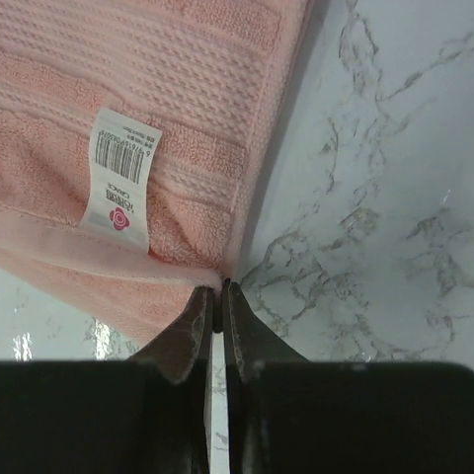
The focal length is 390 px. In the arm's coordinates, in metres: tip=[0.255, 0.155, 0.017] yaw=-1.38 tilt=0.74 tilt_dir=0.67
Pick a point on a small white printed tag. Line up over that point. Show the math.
Small white printed tag: at (119, 178)
Spot straight below the gripper: (227, 284)
Error right in the picture ≈ -0.039 m
Error up in the picture ≈ 0.043 m
Picture right, in the arm's axes = (cos(yaw), sin(yaw)) = (cos(-1.38), sin(-1.38)) = (0.190, -0.982)
Picture up, in the arm's axes = (-sin(yaw), cos(yaw)) = (0.982, 0.190)
Move = error right · picture right + error up · picture up = -0.039 · (0.190, -0.982) + 0.043 · (0.982, 0.190) = (0.035, 0.046) m
New position = tip + move = (0.255, 0.155) + (0.035, 0.046) = (0.290, 0.201) m
Distance to move = √(0.035² + 0.046²) = 0.058 m
Lined up before the move (within 0.02 m)? 0.058 ≥ 0.02, so no
